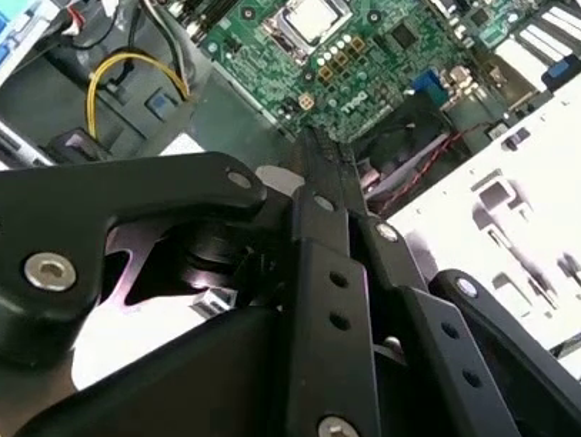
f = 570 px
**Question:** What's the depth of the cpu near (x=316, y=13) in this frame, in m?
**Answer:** 0.462m

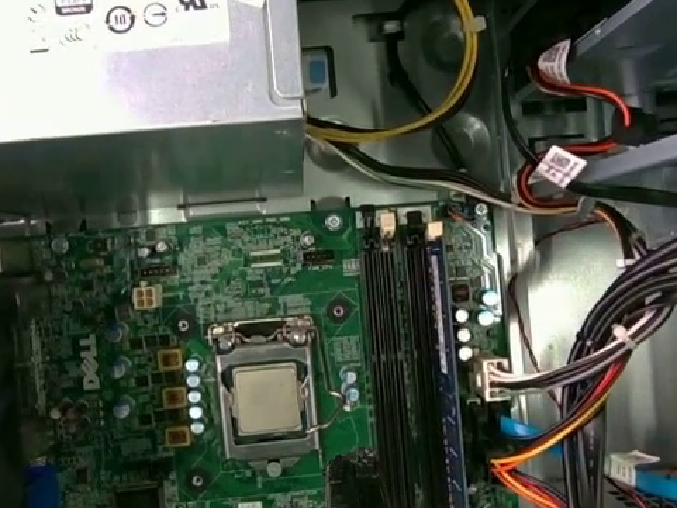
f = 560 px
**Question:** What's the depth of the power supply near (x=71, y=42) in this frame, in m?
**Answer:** 0.125m

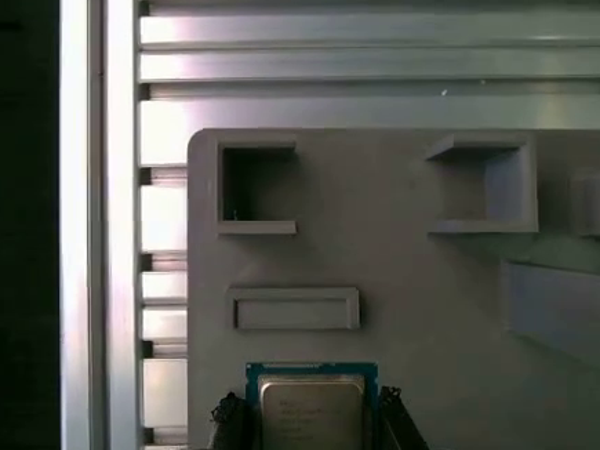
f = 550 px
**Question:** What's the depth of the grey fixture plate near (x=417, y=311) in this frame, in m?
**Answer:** 0.249m

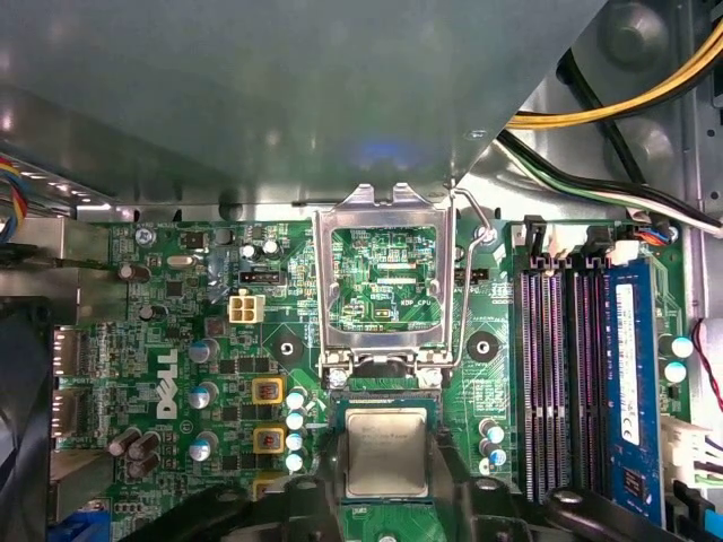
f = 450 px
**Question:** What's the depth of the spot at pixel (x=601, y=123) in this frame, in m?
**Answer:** 0.189m

